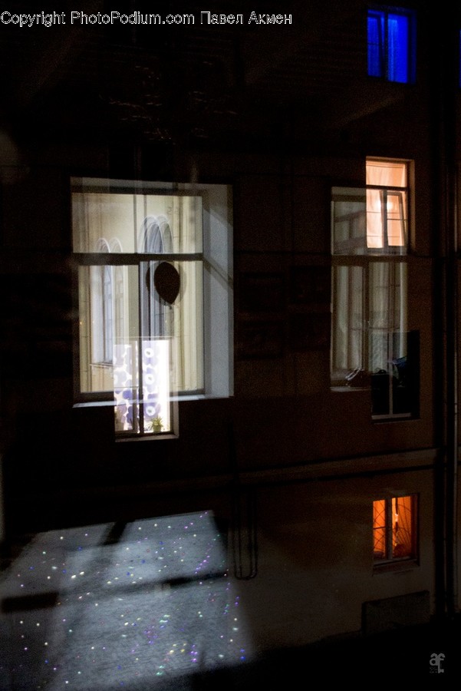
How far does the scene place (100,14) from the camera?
4.21 meters

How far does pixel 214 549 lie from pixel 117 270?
2044 millimetres

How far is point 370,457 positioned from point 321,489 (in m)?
0.53

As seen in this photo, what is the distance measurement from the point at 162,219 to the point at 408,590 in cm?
358

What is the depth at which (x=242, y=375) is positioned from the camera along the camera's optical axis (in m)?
4.70

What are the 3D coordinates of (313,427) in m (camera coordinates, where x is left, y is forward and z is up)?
(-0.64, 5.00, -0.63)

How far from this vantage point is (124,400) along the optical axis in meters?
4.39

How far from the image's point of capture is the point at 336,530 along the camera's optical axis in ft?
16.6

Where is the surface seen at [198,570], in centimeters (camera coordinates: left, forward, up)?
(22, 451, -157)

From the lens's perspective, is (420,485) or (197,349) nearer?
(197,349)

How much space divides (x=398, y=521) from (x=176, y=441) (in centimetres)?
216

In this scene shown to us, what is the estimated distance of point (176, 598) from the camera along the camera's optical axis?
174 inches

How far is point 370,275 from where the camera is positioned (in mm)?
5199

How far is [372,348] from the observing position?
523 cm

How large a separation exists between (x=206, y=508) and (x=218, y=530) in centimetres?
18

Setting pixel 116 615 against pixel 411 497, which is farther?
pixel 411 497

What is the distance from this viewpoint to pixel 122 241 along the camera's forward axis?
4277mm

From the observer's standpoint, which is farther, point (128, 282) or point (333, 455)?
point (333, 455)

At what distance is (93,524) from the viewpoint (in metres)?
4.23

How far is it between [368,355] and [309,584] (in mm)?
1835

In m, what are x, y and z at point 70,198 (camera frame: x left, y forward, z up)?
(1.02, 4.13, 0.94)
